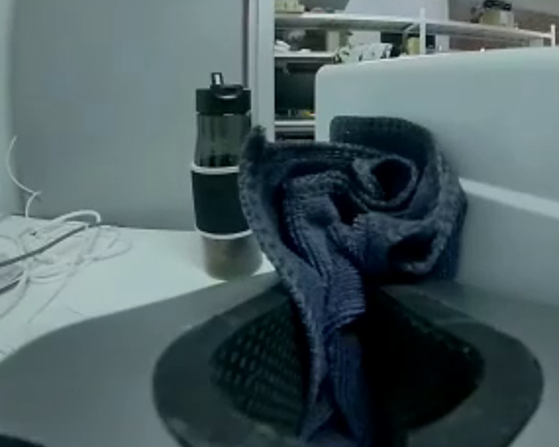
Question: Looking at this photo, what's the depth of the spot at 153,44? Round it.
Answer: Looking through the camera, the spot at 153,44 is about 48 centimeters away.

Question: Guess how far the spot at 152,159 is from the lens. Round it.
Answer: The spot at 152,159 is at a depth of 57 centimeters.

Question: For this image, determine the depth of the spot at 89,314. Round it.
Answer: By my estimate, the spot at 89,314 is 35 centimeters from the camera.

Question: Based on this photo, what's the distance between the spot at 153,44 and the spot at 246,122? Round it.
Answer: The distance separating the spot at 153,44 and the spot at 246,122 is roughly 31 centimeters.

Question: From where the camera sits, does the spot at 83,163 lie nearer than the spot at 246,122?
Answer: no

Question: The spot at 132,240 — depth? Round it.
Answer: Seen from the camera, the spot at 132,240 lies at a depth of 53 centimeters.

